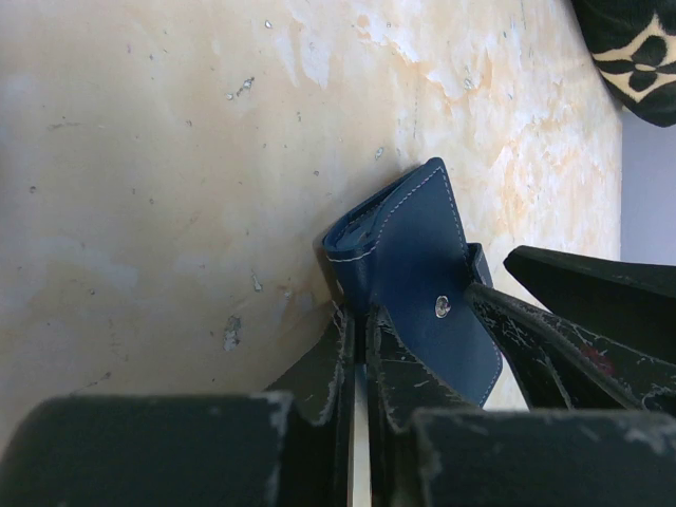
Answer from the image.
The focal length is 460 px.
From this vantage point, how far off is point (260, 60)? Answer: The camera is 12.6 centimeters from point (260, 60).
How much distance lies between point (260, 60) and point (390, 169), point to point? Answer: I get 6.7 centimeters.
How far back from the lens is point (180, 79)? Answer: About 10.9 centimeters.
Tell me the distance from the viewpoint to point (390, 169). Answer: 17.5 centimeters, roughly.
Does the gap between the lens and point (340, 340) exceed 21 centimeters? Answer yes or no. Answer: No.
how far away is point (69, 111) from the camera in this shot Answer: It's 9.1 centimeters away.
